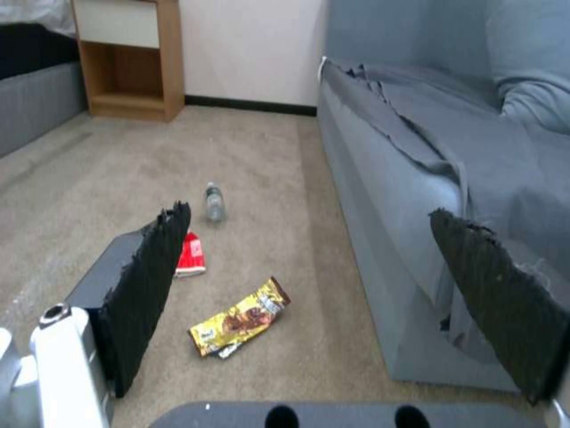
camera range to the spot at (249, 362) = 0.53 m
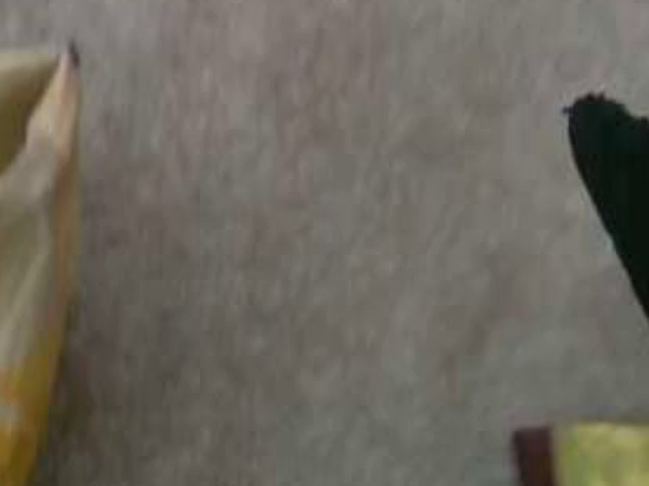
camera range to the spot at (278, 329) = 0.18 m
